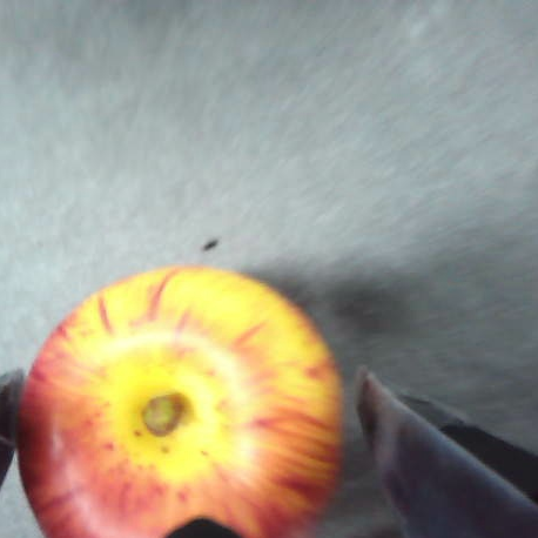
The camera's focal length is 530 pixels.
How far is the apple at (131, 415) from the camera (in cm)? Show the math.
Real size ≈ 6.2 cm
Opposite edges: (19, 415), (340, 415)
Size in pixels = 340 − 19 = 321 px
Depth = focal length × real size / size in pixels = 530 × 6.2 / 321 = 10.2 cm
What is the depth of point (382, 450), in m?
0.119
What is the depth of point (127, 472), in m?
0.096
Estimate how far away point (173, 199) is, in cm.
16.7
